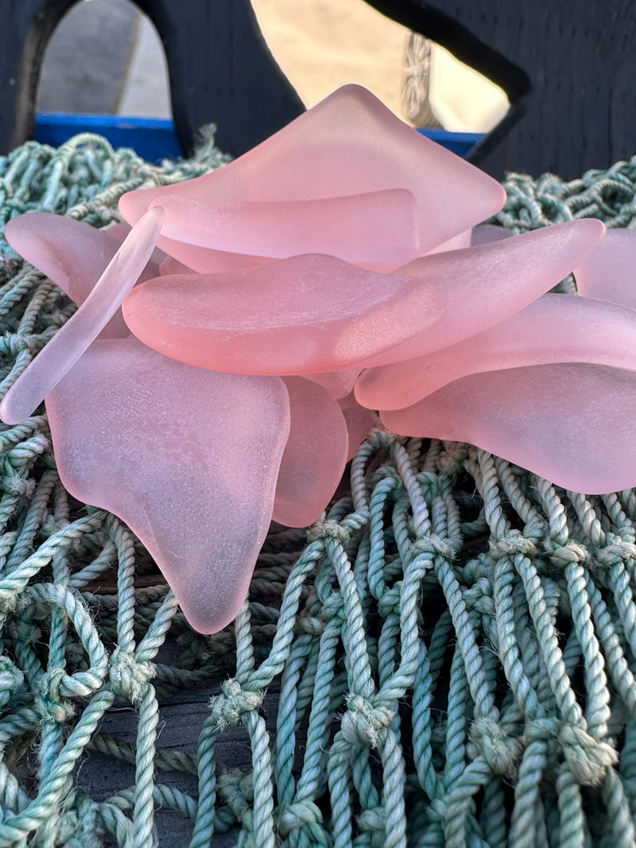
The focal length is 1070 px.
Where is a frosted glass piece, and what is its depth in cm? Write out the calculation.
Position in the image: (343, 166)
Endpoints: (123, 197), (503, 190)
Apparent size = sqrt((503 - 123)**2 + (197 - 190)**2) = 380 px
True size ~ 11.2 cm
Distance = focal length * true size / apparent size = 1070 * 11.2 / 380 = 31.5 cm
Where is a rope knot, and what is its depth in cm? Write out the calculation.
Position in the image: (586, 755)
Endpoints: (563, 725), (604, 776)
Apparent size = sqrt((604 - 563)**2 + (776 - 725)**2) = 65 px
True size ~ 1.4 cm
Distance = focal length * true size / apparent size = 1070 * 1.4 / 65 = 23.0 cm
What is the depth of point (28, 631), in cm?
27.1
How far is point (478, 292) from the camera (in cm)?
28.5
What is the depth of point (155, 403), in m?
0.274
